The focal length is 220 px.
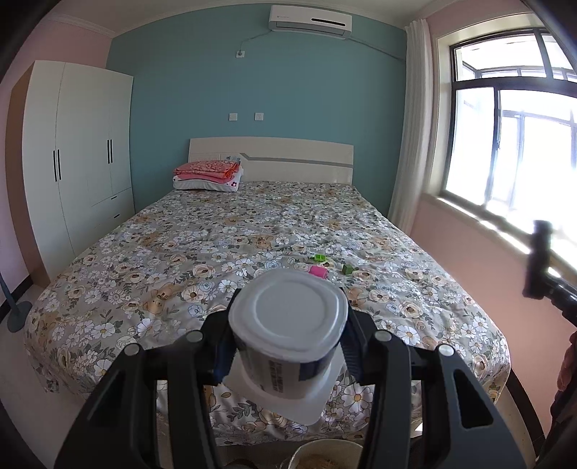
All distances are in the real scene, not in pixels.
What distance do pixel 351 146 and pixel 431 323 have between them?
6.798ft

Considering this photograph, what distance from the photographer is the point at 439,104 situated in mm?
1456

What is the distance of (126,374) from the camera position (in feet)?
0.160

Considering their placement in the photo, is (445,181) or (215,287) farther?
(445,181)

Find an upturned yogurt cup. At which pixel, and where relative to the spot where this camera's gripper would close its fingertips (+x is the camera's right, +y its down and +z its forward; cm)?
[287,325], offset (-0.1, -0.3, -5.1)

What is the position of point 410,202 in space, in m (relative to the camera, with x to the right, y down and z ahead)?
(1.193, -0.374, 1.953)

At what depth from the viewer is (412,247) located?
3.520ft

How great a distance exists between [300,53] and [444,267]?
2539 millimetres

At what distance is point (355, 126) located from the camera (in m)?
2.106

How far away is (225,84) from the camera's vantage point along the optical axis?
6.090 feet

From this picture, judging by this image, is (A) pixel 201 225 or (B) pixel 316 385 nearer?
(B) pixel 316 385

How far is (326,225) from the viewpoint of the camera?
1281mm

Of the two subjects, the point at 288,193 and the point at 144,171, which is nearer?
the point at 288,193

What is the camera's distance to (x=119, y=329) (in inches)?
17.49

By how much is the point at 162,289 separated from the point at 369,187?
232.5 centimetres

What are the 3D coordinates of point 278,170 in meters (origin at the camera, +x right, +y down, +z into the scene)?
(-0.130, -0.721, 2.211)

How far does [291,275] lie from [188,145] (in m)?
2.552

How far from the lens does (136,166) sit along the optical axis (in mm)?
2148
